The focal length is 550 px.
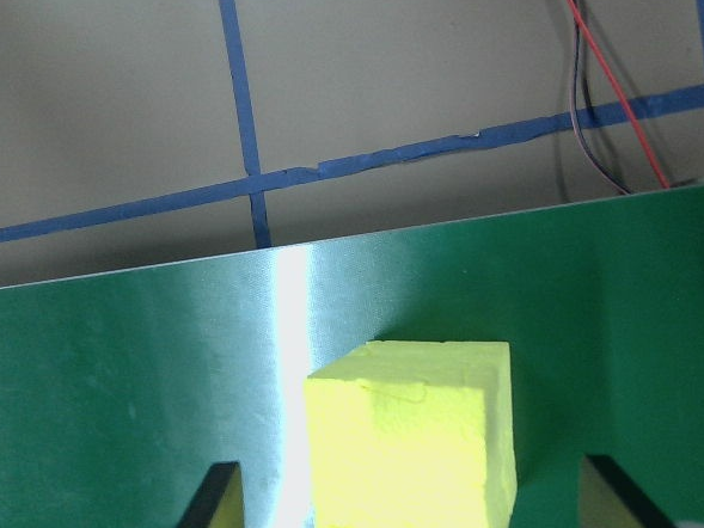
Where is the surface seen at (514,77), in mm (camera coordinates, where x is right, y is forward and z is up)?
(79, 267, 91)

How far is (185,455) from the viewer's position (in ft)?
0.877

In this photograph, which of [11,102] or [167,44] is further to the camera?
[11,102]

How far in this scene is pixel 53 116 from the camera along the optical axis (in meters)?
0.375

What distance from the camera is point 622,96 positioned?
0.818 ft

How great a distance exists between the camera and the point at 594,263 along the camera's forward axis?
0.641ft

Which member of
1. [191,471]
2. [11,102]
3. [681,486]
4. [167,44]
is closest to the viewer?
[681,486]

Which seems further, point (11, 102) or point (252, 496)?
point (11, 102)

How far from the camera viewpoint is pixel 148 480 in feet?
0.906

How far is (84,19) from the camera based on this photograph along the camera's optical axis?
35.9 centimetres

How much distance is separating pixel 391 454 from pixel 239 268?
118 mm

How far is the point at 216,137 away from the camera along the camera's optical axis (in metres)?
0.330

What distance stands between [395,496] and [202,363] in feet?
0.420

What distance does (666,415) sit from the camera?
0.190 meters

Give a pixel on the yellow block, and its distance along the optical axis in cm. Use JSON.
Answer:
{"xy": [411, 444], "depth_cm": 16.2}

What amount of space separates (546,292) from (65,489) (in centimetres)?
26.7

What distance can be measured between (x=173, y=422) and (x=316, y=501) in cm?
12.0

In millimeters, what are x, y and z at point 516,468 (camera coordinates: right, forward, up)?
(63, 210, -79)
